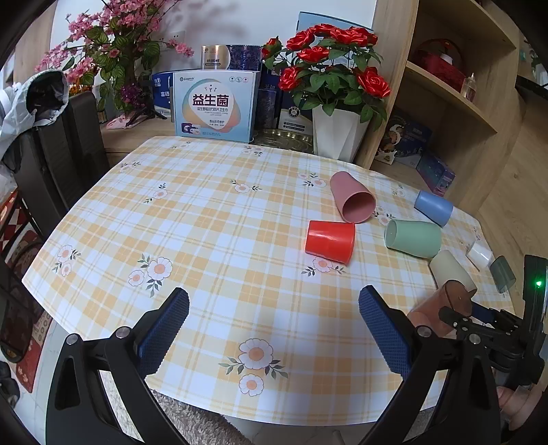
Planning a pinch grasp: is the red cup seen at (x=329, y=240) narrower than the 0.1 meters finger gap? Yes or no?

Yes.

Give me the range from the camera to the green cup seen at (x=419, y=238). Use metres. Use a full sentence.

The green cup seen at (x=419, y=238) appears at a camera distance of 0.316 meters.

Now determine: the red cup seen at (x=329, y=240) or the blue-white box seen at (x=214, y=104), which is farther from the camera? Use a full sentence.

Of the red cup seen at (x=329, y=240) and the blue-white box seen at (x=214, y=104), the more remote from the camera is the blue-white box.

